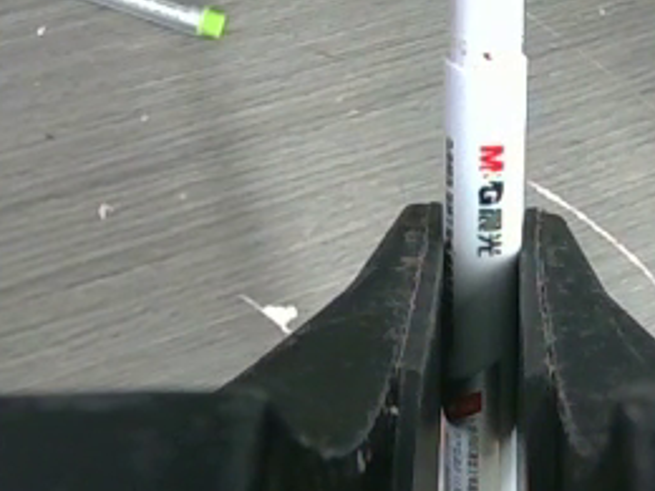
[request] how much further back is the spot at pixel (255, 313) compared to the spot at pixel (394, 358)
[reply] 265 millimetres behind.
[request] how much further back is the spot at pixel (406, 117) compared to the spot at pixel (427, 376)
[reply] 254 millimetres behind.
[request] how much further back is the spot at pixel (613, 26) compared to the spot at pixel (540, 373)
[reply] 281 millimetres behind.
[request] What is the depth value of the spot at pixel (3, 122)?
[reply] Roughly 348 millimetres from the viewpoint.
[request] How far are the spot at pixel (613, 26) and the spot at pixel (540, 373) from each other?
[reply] About 311 millimetres apart.
